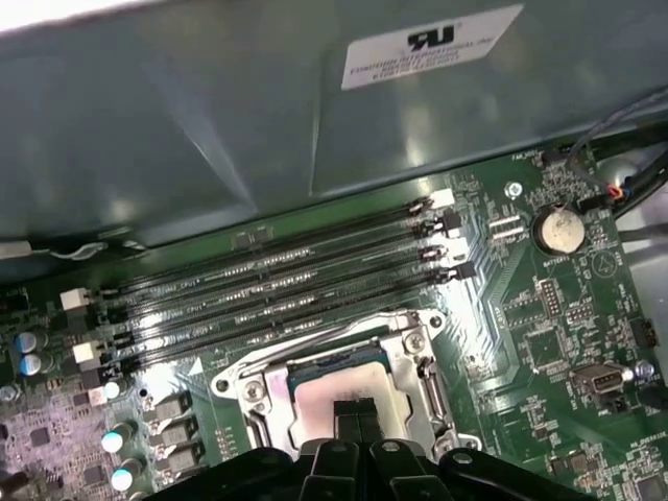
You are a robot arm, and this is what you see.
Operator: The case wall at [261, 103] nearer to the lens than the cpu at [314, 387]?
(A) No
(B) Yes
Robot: B
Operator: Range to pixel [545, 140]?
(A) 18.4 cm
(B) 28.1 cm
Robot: A
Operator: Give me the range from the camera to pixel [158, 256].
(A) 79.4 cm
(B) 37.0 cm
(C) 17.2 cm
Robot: C
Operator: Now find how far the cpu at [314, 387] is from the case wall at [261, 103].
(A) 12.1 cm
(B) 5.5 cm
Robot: A
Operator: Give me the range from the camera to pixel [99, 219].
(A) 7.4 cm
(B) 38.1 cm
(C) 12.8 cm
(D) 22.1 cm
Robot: C
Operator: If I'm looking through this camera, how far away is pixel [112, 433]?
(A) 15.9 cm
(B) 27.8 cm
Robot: A
